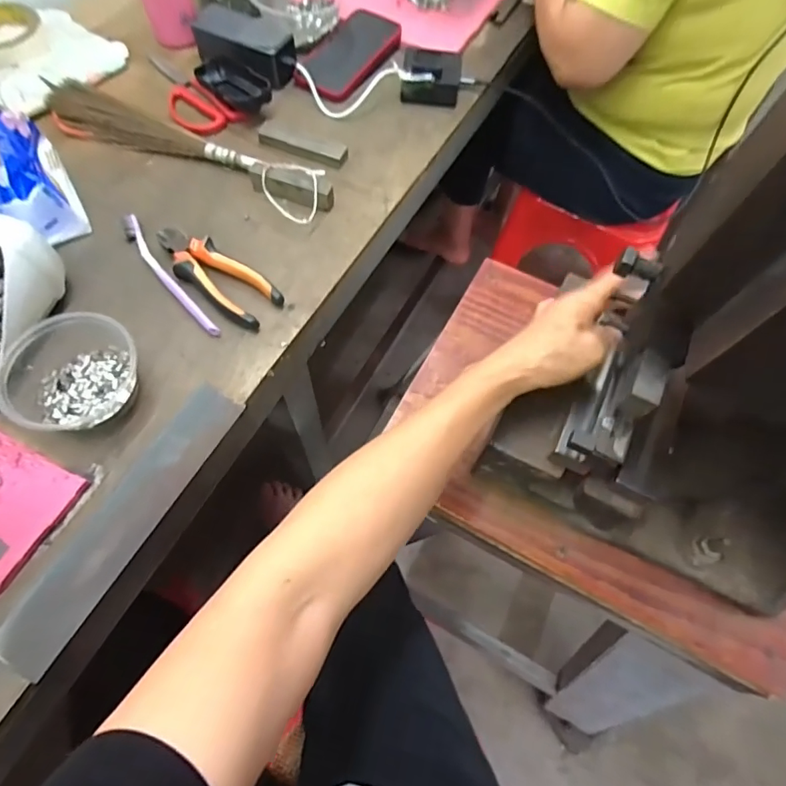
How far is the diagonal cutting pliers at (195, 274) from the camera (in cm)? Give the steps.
Edge pixels: (158, 241), (257, 321)
Physical size parallel to the image plane ≈ 13.1 cm
Apparent size = √((257 - 158)² + (321 - 241)²) = 127 px
Focal length ≈ 480 px
Distance from the camera = focal length · physical size / apparent size = 480 · 13.1 / 127 = 49.5 cm
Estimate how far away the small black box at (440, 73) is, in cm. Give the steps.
Edge pixels: (402, 66), (461, 73)
Physical size parallel to the image plane ≈ 7.8 cm
Apparent size = √((461 - 402)² + (73 - 66)²) = 59 px
Distance from the camera = focal length · physical size / apparent size = 480 · 7.8 / 59 = 63.5 cm
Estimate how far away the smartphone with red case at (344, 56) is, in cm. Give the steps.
Edge pixels: (320, 96), (396, 22)
Physical size parallel to the image plane ≈ 14.6 cm
Apparent size = √((396 - 320)² + (96 - 22)²) = 106 px
Distance from the camera = focal length · physical size / apparent size = 480 · 14.6 / 106 = 66.1 cm
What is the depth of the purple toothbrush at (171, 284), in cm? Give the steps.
Edge pixels: (124, 218), (212, 336)
Physical size parallel to the image plane ≈ 15.2 cm
Apparent size = √((212 - 124)² + (336 - 218)²) = 147 px
Distance from the camera = focal length · physical size / apparent size = 480 · 15.2 / 147 = 49.6 cm
